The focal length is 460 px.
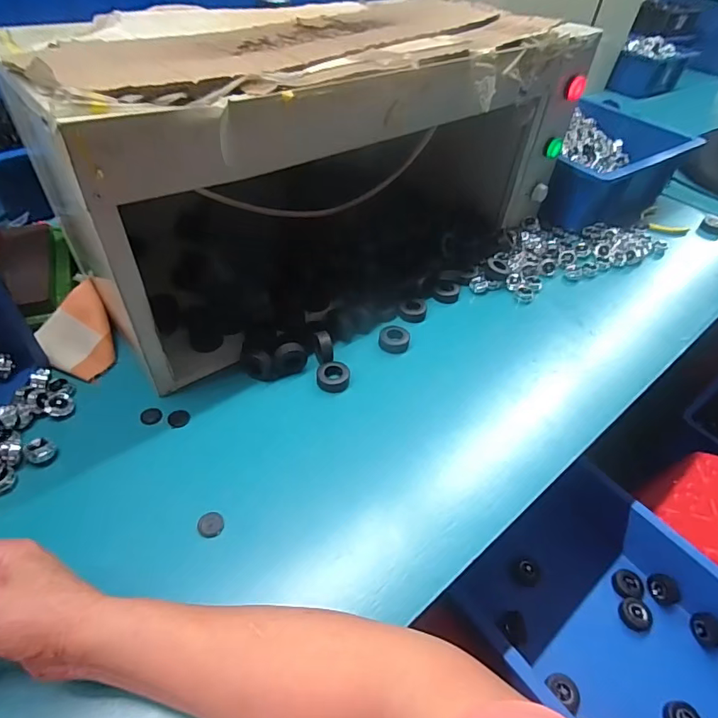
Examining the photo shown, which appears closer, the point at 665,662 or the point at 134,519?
the point at 134,519

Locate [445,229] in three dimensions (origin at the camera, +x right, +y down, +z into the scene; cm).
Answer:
(12.5, -18.9, 67.6)

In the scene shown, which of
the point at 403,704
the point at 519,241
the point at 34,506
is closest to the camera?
the point at 403,704

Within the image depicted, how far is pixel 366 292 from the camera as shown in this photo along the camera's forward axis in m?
0.61

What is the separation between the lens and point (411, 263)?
635 mm

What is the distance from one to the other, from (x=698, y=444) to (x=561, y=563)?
2.379ft

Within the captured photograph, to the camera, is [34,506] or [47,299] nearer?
[34,506]

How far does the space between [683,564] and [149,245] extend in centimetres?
86.2

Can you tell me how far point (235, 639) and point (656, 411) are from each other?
1154mm

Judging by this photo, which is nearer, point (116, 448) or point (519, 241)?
point (116, 448)

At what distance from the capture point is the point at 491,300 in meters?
0.67

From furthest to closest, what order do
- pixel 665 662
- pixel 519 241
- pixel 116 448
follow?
pixel 519 241 → pixel 665 662 → pixel 116 448

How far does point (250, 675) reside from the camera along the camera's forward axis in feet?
0.86

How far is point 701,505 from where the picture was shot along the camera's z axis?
770mm

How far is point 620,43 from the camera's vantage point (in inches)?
63.91

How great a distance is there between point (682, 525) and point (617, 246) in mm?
454

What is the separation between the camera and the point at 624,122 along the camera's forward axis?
1003mm

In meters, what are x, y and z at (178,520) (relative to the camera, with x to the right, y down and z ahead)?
(-0.182, 0.163, 0.454)

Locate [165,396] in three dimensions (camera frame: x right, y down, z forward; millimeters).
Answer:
(-213, 42, 497)

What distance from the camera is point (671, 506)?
2.489ft

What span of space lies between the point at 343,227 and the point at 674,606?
2.268 feet

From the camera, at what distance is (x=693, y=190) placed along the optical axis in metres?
0.97

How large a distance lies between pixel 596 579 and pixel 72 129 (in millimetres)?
778
